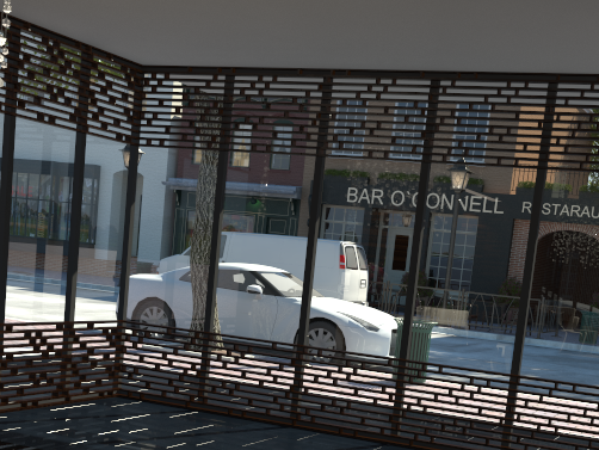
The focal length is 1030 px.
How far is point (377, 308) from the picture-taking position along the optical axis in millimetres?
7982

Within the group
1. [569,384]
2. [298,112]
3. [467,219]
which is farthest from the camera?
[298,112]

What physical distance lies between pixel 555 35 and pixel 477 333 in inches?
90.2

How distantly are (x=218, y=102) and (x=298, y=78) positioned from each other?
27.3 inches

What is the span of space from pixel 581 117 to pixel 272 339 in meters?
2.89

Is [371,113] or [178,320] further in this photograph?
[178,320]

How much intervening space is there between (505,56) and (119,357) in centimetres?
407

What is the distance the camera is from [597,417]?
23.5ft

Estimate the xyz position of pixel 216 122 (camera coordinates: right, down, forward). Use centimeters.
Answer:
(-67, -80, 859)

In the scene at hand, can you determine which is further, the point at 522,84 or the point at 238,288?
the point at 238,288

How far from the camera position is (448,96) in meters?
7.82

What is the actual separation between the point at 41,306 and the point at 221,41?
2.43 meters

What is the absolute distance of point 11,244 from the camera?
25.2 feet

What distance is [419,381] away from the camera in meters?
7.79

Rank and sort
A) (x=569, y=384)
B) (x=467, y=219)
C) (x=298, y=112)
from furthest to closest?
(x=298, y=112)
(x=467, y=219)
(x=569, y=384)

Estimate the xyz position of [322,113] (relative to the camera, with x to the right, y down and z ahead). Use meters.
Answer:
(0.18, -0.83, 8.24)

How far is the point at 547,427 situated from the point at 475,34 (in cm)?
282

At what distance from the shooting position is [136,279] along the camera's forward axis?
351 inches

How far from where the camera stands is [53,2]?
22.7ft

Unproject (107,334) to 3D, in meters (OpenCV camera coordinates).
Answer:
(-1.61, 0.92, 8.65)

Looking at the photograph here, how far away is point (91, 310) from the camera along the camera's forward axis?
8.60m

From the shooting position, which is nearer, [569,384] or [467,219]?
[569,384]

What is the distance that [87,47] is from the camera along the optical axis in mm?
8276
